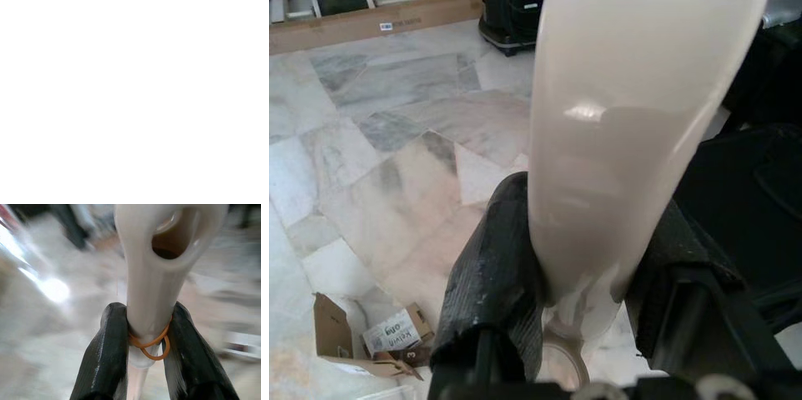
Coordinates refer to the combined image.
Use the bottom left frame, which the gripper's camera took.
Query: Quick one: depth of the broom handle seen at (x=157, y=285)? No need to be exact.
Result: around 6 centimeters
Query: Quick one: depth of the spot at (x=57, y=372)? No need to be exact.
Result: around 90 centimeters
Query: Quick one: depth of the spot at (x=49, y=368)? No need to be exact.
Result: around 93 centimeters
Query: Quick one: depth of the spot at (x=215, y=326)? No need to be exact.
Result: around 86 centimeters
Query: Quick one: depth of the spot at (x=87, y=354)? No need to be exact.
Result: around 6 centimeters
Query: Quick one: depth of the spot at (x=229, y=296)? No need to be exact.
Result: around 94 centimeters
